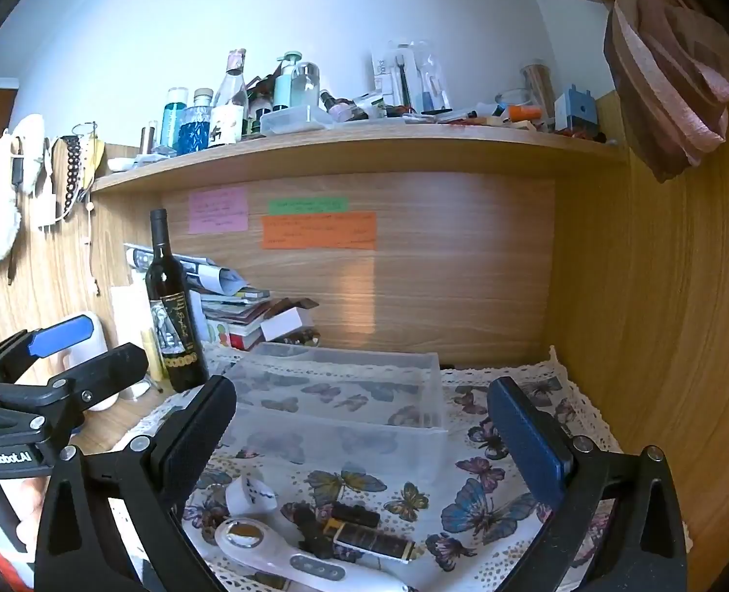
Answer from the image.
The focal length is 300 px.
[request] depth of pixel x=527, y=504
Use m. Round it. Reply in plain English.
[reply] The z-distance from the camera to pixel x=527, y=504 is 0.19 meters.
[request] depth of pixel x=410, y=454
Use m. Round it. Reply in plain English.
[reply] The z-distance from the camera to pixel x=410, y=454 is 0.25 meters.
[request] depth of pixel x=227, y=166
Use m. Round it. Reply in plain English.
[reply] The z-distance from the camera to pixel x=227, y=166 is 0.33 meters.
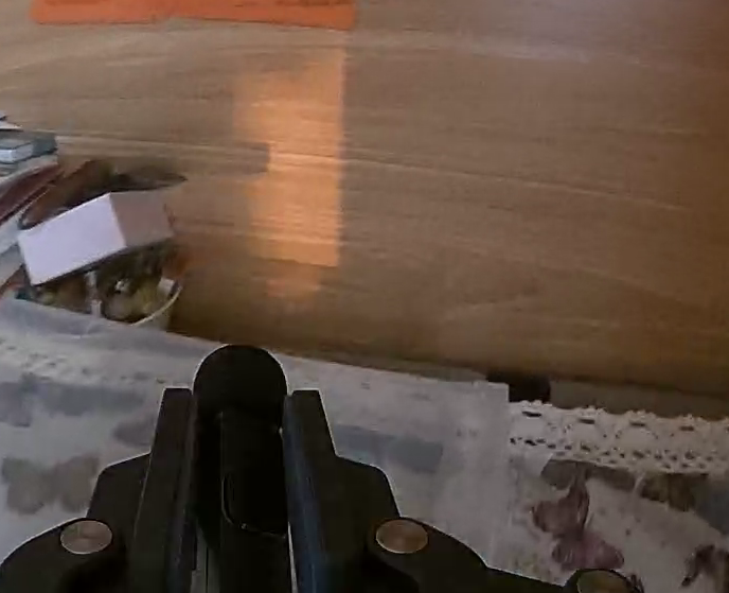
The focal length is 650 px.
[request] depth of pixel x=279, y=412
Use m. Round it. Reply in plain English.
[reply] The z-distance from the camera to pixel x=279, y=412 is 0.13 meters.
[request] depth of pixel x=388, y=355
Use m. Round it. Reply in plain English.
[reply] The z-distance from the camera to pixel x=388, y=355 is 0.44 meters.
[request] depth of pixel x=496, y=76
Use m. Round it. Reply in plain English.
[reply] The z-distance from the camera to pixel x=496, y=76 is 0.34 meters.
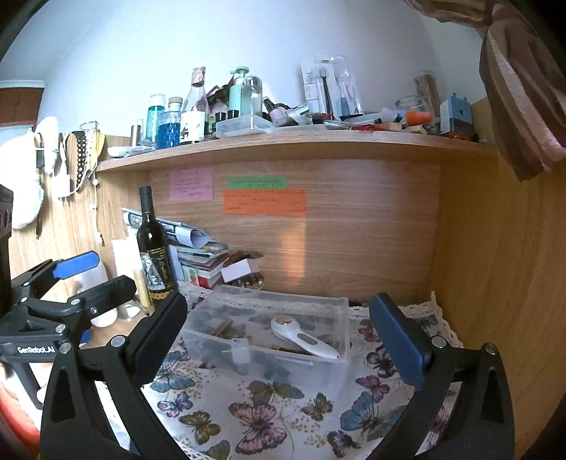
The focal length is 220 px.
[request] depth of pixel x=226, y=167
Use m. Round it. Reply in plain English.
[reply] The z-distance from the camera to pixel x=226, y=167 is 0.50 meters.
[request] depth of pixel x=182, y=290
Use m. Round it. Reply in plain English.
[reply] The z-distance from the camera to pixel x=182, y=290 is 0.47 meters.
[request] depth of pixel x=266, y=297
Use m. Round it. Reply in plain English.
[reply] The z-distance from the camera to pixel x=266, y=297 is 0.42 meters.
